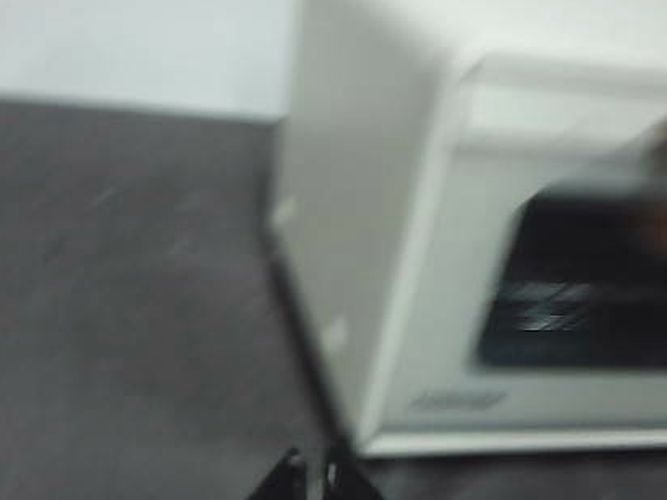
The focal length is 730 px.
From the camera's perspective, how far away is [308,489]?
4.05 inches

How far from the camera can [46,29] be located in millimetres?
656

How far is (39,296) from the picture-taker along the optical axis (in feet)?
1.382

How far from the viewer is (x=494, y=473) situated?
35.9 cm

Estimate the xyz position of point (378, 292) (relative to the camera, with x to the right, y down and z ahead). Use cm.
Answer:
(1.7, 1.6, 28.1)

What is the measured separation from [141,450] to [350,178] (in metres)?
0.156

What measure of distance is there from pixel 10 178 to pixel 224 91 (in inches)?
9.74

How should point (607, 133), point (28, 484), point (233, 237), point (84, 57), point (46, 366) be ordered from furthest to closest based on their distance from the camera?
point (84, 57) → point (233, 237) → point (46, 366) → point (28, 484) → point (607, 133)

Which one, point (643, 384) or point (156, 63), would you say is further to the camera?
point (156, 63)

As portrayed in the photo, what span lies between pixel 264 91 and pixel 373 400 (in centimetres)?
49.2

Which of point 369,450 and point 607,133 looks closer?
point 607,133

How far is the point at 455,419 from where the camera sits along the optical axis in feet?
1.049

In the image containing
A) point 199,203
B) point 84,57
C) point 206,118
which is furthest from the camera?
point 206,118

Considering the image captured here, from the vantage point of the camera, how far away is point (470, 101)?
236 mm

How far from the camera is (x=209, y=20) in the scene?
0.683 m

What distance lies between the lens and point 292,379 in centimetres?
39.6

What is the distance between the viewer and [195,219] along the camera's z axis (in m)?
0.537

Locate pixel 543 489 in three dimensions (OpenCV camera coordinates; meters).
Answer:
(0.102, 0.117, 0.356)

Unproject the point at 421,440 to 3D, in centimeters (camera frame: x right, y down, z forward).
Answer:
(3.9, 8.5, 32.2)

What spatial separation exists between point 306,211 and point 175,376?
0.364ft

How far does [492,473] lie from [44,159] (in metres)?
0.419

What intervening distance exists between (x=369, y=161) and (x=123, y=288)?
0.218 metres

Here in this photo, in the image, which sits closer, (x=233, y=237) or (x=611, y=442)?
(x=611, y=442)
